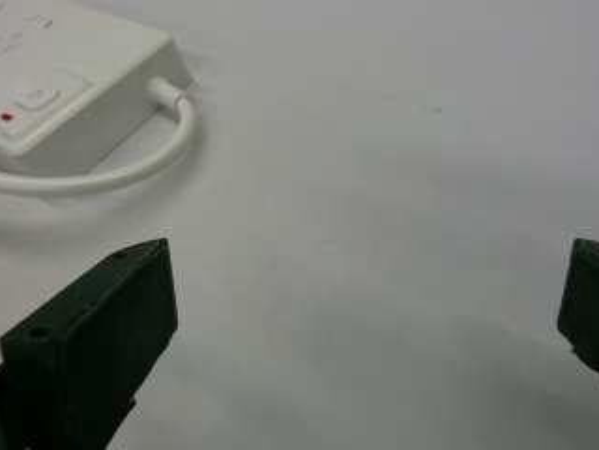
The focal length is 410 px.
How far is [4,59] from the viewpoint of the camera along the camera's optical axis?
19.7 cm

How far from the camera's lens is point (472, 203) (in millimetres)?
140

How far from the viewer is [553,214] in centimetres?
13.2

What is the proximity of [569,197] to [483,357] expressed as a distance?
67 mm

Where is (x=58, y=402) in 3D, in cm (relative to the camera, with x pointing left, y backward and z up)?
(3.3, -5.8, -2.4)

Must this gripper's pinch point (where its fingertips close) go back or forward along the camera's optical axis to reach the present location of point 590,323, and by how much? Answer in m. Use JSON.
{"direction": "back", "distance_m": 0.036}

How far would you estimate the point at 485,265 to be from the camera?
0.126 meters

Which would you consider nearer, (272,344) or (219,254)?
(272,344)

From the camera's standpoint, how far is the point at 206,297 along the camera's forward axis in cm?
13.7

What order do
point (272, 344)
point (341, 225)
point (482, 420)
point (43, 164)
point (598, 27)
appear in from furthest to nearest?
point (598, 27) → point (43, 164) → point (341, 225) → point (272, 344) → point (482, 420)

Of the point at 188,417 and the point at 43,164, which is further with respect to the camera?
the point at 43,164

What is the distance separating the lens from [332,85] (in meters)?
0.190

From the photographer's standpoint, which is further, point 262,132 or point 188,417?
point 262,132

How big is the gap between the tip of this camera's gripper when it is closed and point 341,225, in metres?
0.034

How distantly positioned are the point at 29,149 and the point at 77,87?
1.30 inches

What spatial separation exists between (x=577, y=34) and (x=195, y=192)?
19.3 cm

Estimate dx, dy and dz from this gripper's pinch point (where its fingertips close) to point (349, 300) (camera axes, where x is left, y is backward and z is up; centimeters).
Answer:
(0.1, -1.6, -1.7)

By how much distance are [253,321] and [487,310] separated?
72mm

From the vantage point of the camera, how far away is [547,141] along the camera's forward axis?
15.1cm

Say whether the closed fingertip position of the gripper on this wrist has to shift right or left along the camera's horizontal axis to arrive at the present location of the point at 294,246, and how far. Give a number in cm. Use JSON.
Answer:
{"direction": "left", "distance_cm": 1.8}

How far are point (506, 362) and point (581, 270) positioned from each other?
1.74 inches

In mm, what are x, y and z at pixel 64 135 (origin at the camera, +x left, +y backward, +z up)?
(93, -168, 35)

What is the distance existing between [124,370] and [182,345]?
0.192 feet

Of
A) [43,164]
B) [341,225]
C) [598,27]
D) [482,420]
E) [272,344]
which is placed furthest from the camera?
[598,27]

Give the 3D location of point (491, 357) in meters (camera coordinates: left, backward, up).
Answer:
(-0.054, -0.111, -0.037)

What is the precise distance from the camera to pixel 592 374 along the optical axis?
0.105 metres

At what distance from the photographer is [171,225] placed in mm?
157
